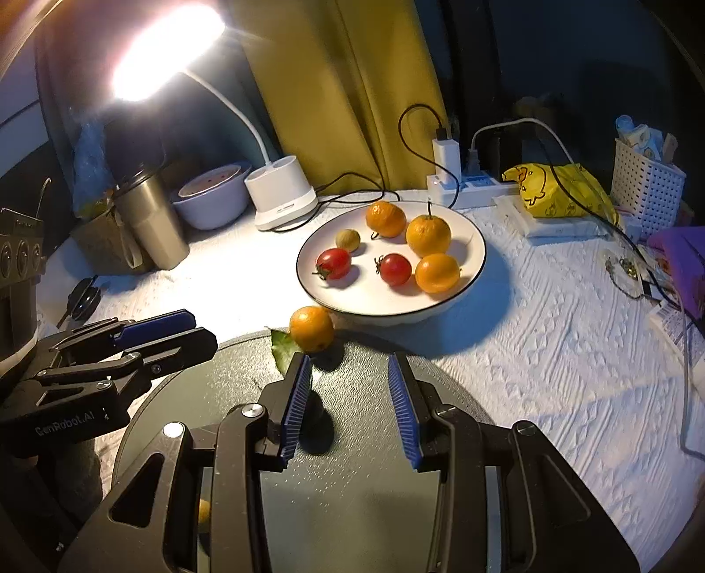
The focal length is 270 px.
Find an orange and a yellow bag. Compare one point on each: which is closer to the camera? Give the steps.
Orange: at (309, 325), depth ≈ 19.2 cm
Yellow bag: at (544, 199), depth ≈ 22.5 cm
Depths: 19.2 < 22.5
Closer to the camera: orange
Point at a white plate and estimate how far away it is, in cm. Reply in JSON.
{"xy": [361, 295], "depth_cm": 23.9}
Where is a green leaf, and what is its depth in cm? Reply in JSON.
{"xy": [285, 347], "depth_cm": 21.1}
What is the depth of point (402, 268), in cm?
22.3
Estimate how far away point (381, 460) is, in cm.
13.7
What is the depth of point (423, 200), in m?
0.363
